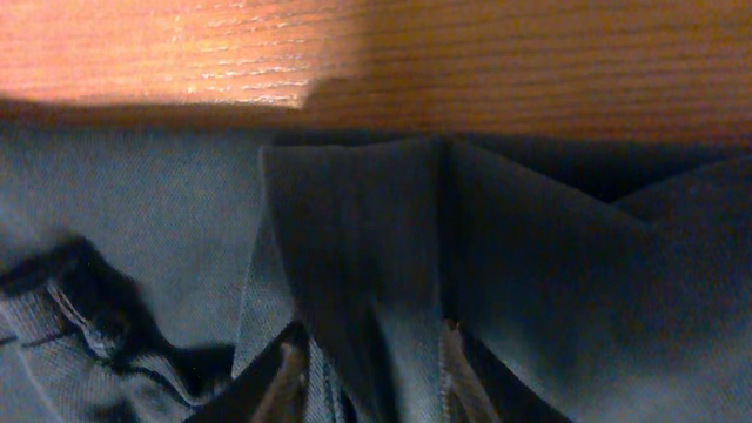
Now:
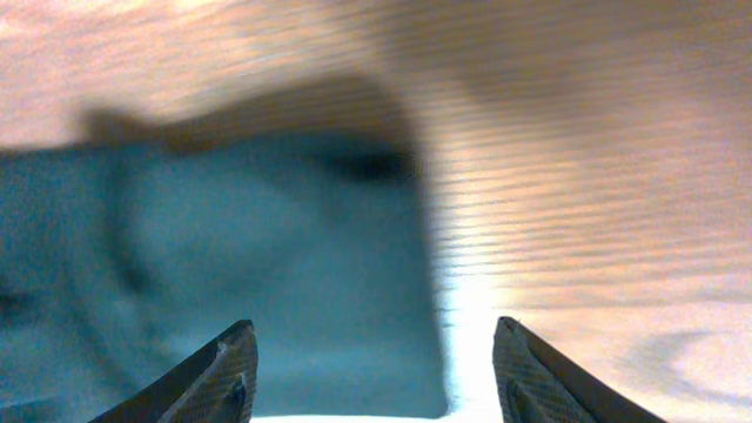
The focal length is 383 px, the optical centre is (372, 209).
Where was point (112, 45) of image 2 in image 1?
out of view
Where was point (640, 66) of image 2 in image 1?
out of view
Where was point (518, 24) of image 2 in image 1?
out of view
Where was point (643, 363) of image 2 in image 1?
out of view
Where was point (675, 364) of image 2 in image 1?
out of view
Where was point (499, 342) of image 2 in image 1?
on the gripper
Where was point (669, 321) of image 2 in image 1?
out of view
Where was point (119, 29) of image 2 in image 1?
out of view
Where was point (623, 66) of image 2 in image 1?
out of view
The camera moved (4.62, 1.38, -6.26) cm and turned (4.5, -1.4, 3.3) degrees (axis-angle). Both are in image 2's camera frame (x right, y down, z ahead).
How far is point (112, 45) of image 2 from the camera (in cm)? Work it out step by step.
Same point in image 1: out of view, so can't triangulate
Depth ≈ 17.1 cm
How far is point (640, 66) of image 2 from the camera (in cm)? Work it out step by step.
Same point in image 1: out of view, so can't triangulate
Depth ≈ 16.1 cm
